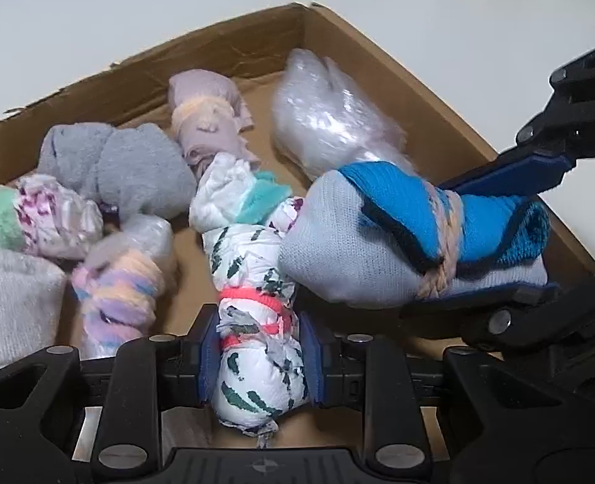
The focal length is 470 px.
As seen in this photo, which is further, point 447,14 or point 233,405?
point 447,14

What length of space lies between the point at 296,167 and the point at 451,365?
0.129 m

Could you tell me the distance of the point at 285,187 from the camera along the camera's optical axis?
167 mm

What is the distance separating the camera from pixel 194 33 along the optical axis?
191 mm

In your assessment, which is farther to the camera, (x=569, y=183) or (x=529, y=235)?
(x=569, y=183)

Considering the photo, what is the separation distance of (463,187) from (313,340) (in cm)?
8.0

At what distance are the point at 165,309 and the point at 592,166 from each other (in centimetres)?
24.0

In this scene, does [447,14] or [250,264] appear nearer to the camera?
[250,264]

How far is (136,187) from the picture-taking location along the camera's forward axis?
0.164 m

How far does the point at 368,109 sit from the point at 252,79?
6.9 cm

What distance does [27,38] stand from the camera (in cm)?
25.5

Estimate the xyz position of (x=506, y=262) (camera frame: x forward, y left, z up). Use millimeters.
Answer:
(143, -68, -7)

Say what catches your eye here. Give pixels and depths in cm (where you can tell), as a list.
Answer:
- cardboard box [139, 60]: 18.2 cm
- clear plastic packet [321, 116]

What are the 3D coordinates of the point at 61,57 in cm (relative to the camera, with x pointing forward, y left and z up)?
(24.5, 14.3, 11.1)

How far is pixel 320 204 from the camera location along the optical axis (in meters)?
0.135

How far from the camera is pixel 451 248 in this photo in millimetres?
135

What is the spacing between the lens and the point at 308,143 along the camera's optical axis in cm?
19.0

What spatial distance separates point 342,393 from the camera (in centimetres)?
10.5
